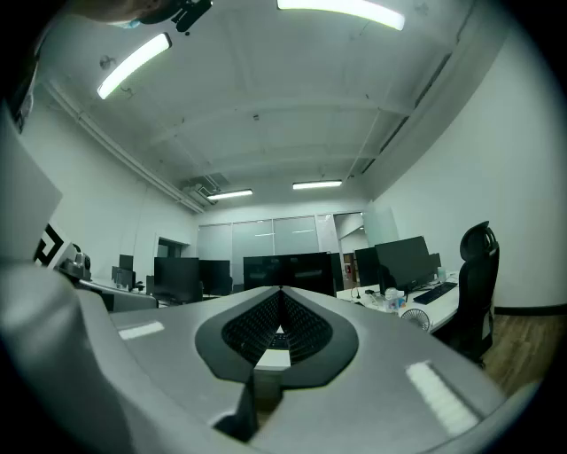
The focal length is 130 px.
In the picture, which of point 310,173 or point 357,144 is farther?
point 310,173

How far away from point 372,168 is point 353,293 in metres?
3.600

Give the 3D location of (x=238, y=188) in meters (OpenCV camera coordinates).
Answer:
(-1.430, -1.060, 3.978)

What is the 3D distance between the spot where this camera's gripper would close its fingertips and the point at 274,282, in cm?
82.8

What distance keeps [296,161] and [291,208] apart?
1.274 meters

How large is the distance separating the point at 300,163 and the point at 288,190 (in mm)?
850

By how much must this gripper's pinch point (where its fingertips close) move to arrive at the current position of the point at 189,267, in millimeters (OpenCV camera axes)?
(-727, 293, 765)

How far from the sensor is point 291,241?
347.4 centimetres

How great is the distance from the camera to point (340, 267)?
1195 millimetres

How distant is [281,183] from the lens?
3.929m

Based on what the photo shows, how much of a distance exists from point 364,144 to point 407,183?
1.207 metres

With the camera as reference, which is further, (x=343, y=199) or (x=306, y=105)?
(x=343, y=199)

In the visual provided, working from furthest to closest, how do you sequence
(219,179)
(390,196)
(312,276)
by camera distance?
(219,179) → (390,196) → (312,276)

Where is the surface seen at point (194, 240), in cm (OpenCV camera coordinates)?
(-278.2, 56.8, 365.0)

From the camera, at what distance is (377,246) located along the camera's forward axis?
89.7cm

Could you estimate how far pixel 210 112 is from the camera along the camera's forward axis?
164.8 cm

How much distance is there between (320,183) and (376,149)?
1899 mm

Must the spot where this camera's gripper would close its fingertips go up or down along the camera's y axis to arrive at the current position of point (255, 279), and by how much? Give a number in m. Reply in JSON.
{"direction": "down", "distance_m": 0.341}

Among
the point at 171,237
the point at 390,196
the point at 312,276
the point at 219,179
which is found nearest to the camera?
the point at 312,276

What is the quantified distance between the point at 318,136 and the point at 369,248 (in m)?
2.521

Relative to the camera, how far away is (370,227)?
3.232m

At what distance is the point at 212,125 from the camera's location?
6.647ft

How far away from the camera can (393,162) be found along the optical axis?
239.9 cm

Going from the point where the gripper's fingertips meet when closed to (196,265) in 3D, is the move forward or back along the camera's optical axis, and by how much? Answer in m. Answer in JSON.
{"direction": "forward", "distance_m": 0.769}

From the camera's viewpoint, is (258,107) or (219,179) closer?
(258,107)

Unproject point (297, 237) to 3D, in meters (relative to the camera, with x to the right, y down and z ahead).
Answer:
(0.333, 0.392, 3.497)

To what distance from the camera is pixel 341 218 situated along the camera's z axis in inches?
144.14
